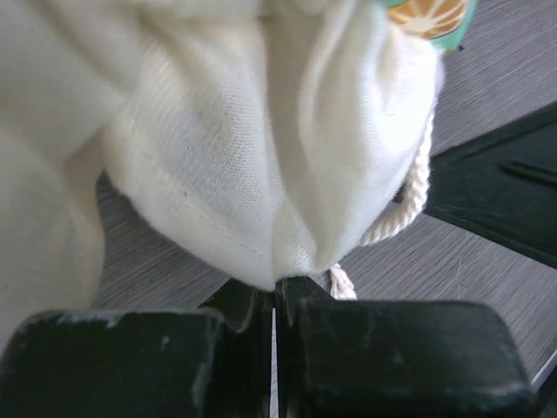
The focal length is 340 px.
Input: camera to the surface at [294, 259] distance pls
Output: 100 millimeters
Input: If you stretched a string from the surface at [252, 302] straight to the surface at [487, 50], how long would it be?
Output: 289 millimeters
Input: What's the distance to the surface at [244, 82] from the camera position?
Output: 85 millimeters
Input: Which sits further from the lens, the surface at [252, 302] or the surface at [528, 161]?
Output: the surface at [528, 161]
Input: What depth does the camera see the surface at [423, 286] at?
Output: 222 millimeters
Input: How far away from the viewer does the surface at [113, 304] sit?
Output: 146 millimeters
